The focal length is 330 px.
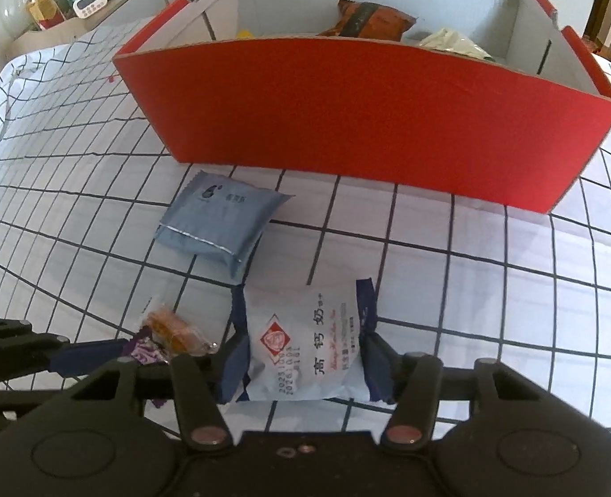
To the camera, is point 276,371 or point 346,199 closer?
point 276,371

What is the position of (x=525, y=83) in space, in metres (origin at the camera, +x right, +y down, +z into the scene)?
(0.091, -0.070, 0.103)

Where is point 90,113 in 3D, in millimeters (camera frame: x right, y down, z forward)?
(-260, -167, 316)

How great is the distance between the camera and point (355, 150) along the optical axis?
7.29 inches

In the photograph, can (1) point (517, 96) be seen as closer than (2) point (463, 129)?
Yes

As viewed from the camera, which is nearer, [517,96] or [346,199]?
[517,96]

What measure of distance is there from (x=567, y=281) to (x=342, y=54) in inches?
7.36

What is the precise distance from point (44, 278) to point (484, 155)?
1.098ft

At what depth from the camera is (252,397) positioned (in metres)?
0.134

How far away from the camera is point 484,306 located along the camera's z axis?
0.544 feet

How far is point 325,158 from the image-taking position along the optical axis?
20.1cm

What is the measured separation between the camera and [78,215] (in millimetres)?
241

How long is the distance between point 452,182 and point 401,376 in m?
0.141

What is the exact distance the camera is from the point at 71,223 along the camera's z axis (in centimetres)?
23.9

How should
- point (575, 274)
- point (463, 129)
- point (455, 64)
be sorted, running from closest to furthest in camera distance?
point (455, 64), point (463, 129), point (575, 274)

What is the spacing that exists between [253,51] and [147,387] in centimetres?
13.9

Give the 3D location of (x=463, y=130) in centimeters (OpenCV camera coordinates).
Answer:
(7.8, -5.9, 14.3)

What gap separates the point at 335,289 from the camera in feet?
0.496

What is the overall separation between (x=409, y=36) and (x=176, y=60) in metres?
0.254

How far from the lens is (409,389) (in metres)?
0.072

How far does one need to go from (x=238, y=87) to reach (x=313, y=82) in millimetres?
42

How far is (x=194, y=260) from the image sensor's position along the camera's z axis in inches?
8.00

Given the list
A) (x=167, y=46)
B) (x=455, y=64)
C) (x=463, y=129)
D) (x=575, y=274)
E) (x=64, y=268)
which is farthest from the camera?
(x=64, y=268)
